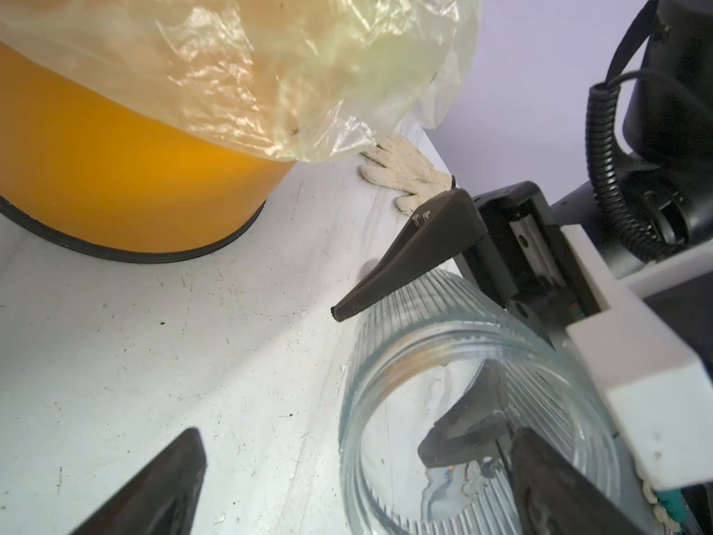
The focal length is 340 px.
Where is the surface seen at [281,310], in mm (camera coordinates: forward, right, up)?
(327, -70, -37)

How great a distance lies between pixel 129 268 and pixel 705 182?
35.2cm

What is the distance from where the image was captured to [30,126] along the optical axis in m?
0.16

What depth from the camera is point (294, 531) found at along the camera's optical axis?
0.27m

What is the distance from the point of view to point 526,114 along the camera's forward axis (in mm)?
571

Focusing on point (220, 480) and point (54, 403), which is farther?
point (220, 480)

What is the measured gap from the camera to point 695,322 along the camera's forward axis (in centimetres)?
7.5

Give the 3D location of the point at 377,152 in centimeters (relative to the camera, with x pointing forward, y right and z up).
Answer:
(49.6, 3.2, 15.8)

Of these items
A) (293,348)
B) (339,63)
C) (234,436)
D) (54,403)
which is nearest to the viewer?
(339,63)

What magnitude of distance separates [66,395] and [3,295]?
69 mm

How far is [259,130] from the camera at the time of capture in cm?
11.3

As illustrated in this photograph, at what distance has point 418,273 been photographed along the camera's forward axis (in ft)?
0.50

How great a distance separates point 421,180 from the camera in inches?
21.24

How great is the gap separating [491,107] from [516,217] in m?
0.54

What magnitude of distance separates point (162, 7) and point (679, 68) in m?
0.17

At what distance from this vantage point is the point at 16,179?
19.9 centimetres

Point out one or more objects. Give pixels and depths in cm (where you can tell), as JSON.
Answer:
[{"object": "thin plastic bag", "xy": [253, 58], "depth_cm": 9.8}, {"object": "jar", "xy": [411, 322]}]
